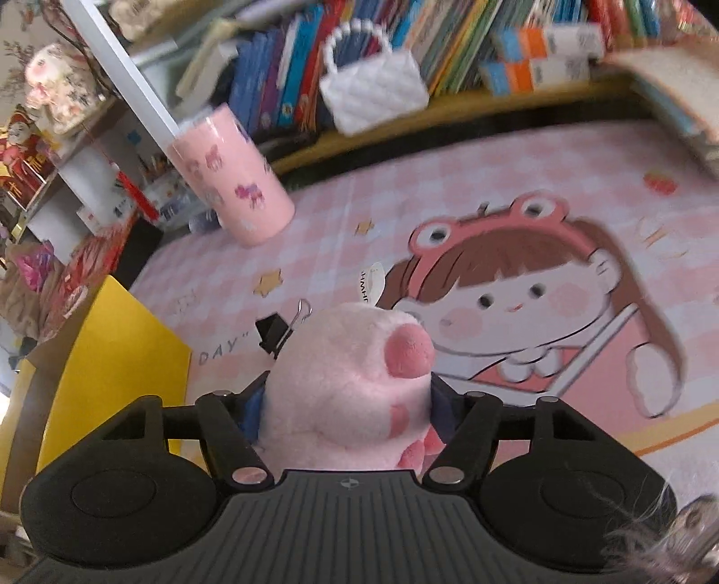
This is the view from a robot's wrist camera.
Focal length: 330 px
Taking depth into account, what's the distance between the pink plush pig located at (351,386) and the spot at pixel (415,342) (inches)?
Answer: About 1.0 in apart.
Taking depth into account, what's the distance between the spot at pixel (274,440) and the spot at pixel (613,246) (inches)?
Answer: About 9.9 in apart.
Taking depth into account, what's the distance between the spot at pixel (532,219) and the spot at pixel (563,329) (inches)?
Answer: About 4.3 in apart.
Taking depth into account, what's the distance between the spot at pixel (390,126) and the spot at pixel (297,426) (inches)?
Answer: About 15.1 in apart.
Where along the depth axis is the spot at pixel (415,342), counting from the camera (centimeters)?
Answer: Close to 10.6 cm.
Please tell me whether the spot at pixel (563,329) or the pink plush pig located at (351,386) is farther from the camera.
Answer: The spot at pixel (563,329) is deeper.
